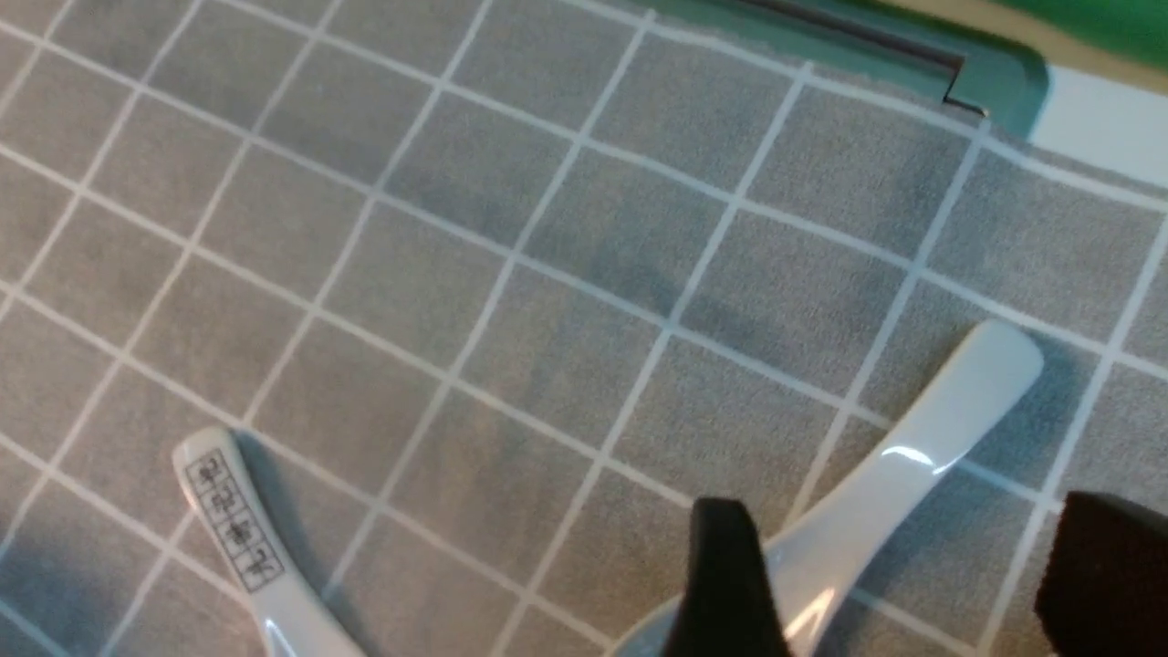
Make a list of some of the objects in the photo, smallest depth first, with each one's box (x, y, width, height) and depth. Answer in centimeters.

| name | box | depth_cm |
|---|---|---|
| white spoon | [610, 320, 433, 337] | 18.8 |
| green plastic tray | [631, 0, 418, 138] | 20.8 |
| white spoon | [172, 428, 192, 229] | 21.8 |

